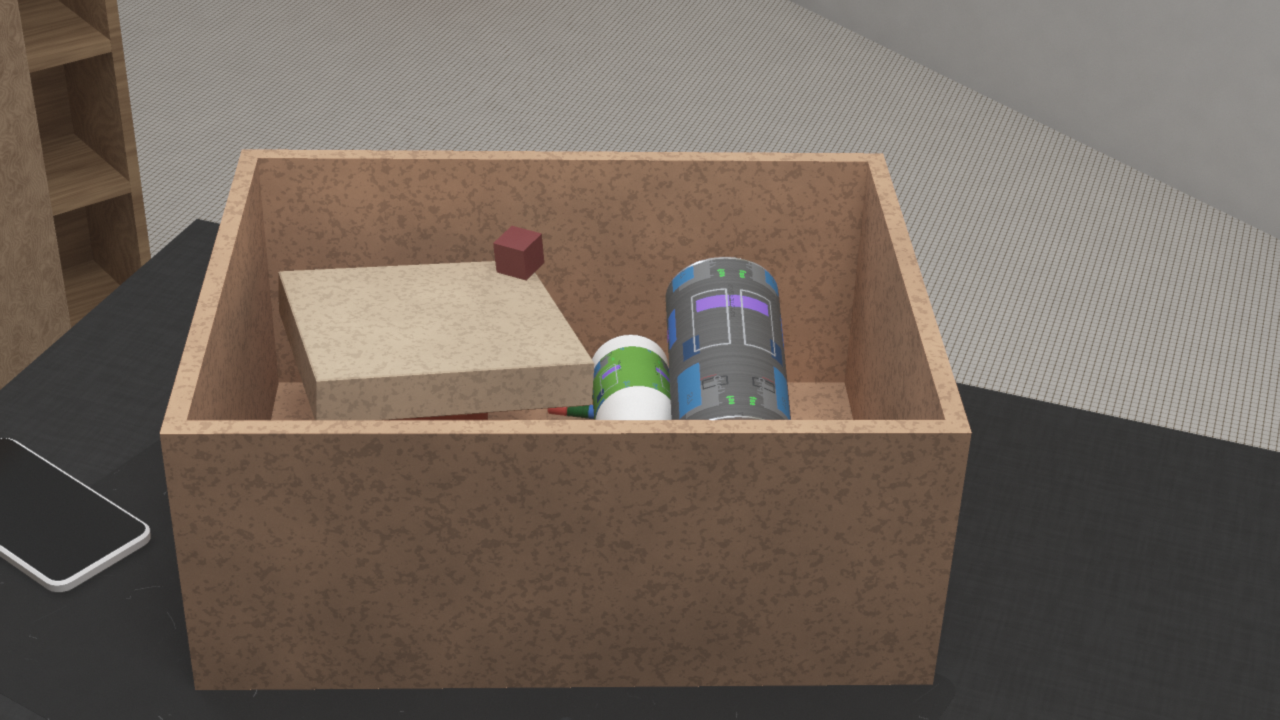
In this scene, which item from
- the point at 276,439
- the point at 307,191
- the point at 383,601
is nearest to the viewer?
the point at 276,439

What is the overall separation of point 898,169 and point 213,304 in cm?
262.7

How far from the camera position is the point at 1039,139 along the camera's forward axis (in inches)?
143.79

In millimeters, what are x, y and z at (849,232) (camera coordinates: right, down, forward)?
(134, -81, 1213)

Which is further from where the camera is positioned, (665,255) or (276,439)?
(665,255)

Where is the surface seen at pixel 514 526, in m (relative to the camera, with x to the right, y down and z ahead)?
(-0.064, 0.085, 0.967)

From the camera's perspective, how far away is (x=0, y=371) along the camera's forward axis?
148.7 centimetres

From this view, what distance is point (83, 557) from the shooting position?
3.598 feet

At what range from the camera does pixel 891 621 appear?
101.3cm

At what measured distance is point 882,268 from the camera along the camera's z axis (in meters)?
1.134

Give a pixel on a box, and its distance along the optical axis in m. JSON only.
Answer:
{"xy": [430, 342], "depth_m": 1.069}

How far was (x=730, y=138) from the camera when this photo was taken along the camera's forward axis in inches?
142.49

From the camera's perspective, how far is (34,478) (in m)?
1.157

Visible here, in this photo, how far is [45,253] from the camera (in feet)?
4.959

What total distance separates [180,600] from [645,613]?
27.5 centimetres

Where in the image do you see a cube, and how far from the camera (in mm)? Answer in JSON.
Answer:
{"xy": [518, 253], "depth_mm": 1150}

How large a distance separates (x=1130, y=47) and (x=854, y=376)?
7.986ft

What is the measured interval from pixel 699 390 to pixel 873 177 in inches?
8.60

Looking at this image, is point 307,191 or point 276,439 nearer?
point 276,439
